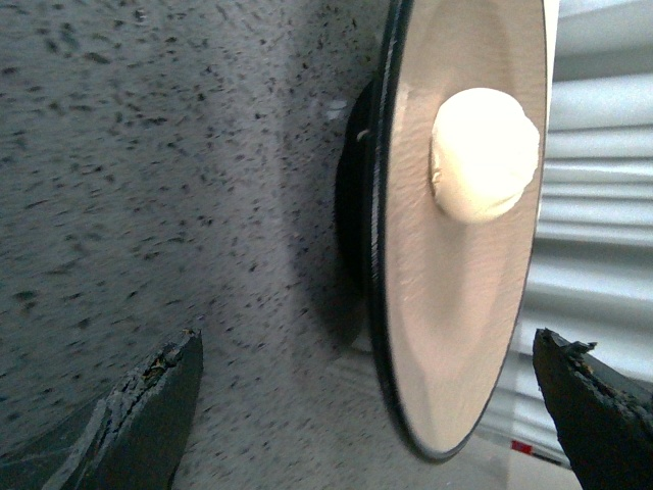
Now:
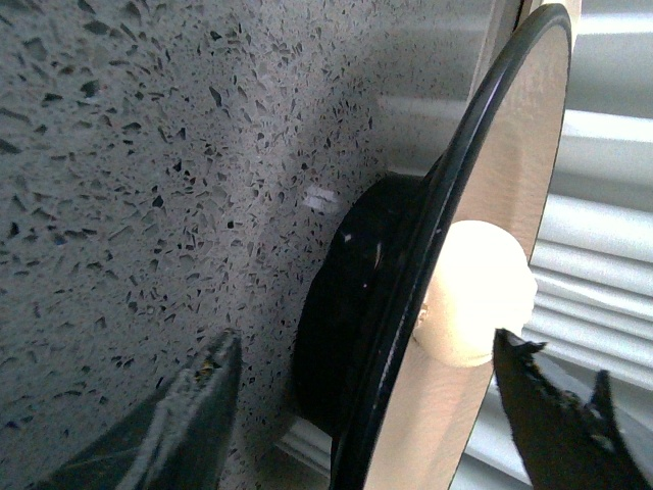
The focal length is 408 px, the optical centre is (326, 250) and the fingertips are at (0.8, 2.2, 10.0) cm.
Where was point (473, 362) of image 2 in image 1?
[498, 210]
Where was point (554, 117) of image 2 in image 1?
out of view
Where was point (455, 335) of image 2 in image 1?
[468, 188]
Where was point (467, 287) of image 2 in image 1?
[468, 144]
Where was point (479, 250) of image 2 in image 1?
[473, 112]
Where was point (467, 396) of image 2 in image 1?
[514, 249]
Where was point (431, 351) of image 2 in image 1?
[455, 213]
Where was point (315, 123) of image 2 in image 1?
[305, 27]
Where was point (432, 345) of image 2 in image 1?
[452, 205]
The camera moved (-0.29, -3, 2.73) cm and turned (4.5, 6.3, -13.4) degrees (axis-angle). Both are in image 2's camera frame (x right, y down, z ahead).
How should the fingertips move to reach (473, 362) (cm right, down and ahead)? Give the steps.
Match in image 1: (498, 210)
Lens distortion: small
Corrected for the turn = (498, 210) rotated by (-4.5, -6.3, 13.4) degrees = (448, 277)
Disparity in y = 277 - 362 = -85 px
Pixels from centre = 277 - 250 = 27 px
Depth = (focal length × move down - pixels from centre × move ahead) / disparity = (408 × (-3) - 27 × 2.73) / (-85) = (-1224 - 73.71) / (-85) = -1297.71 / (-85) = 15.3 cm
Right of the camera = (x - centre x) × depth / focal length = (473 - 326) × 15.3 / 408 = 5.5 cm
Down from the camera = (y - centre y) × depth / focal length = (362 - 250) × 15.3 / 408 = 4.2 cm
Offset = (right, down, depth) - fingertips = (5.5, 4.2, 15.3) - (0.8, 2.2, 10.0) = (4.7, 2.0, 5.3) cm
Between the fingers? no
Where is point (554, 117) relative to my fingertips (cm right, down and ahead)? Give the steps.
Match in image 1: out of view, so can't triangulate
Estimated depth ≈ 17.8 cm
Right of the camera ≈ 10.1 cm
Down from the camera ≈ -5.8 cm
Offset = (right, down, depth) - fingertips = (10.1, -5.8, 17.8) - (0.8, 2.2, 10.0) = (9.3, -8.0, 7.8) cm
Between the fingers? no
